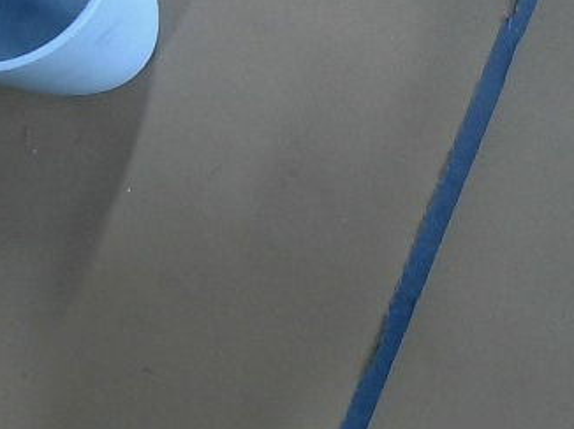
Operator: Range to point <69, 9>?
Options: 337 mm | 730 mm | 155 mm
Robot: 337 mm
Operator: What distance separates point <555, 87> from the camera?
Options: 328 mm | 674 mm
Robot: 328 mm
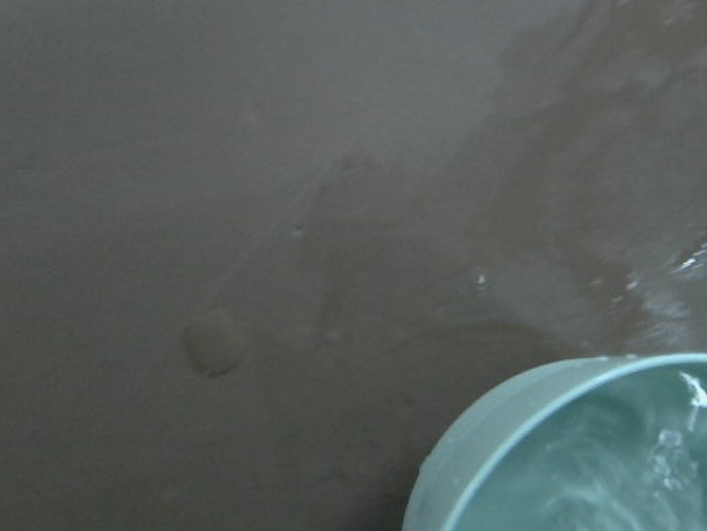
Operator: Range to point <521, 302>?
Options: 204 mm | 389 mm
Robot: 204 mm
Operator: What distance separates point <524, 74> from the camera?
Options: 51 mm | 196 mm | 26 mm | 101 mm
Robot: 196 mm
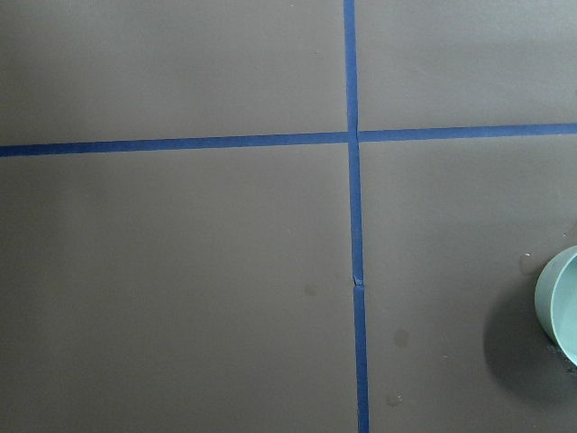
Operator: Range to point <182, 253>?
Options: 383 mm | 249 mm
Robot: 383 mm
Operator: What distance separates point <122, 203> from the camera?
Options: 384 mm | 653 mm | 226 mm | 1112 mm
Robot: 384 mm
